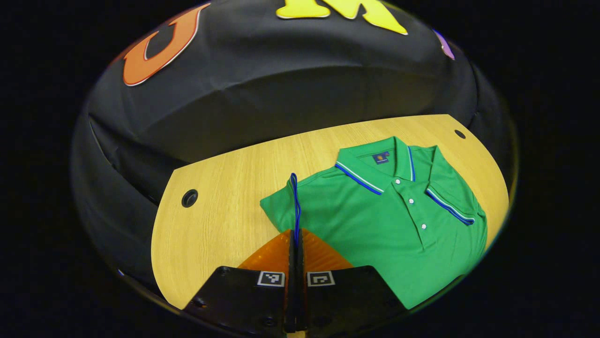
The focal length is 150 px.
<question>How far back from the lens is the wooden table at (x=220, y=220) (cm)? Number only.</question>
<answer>23.0</answer>
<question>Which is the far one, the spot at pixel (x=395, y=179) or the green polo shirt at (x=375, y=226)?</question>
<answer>spot at pixel (x=395, y=179)</answer>
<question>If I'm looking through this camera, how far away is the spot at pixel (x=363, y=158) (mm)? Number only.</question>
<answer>269</answer>
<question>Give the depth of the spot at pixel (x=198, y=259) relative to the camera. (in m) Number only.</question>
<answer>0.172</answer>
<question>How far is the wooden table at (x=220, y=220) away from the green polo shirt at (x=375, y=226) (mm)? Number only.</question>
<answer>252</answer>
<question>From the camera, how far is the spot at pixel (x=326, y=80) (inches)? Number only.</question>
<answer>10.0</answer>
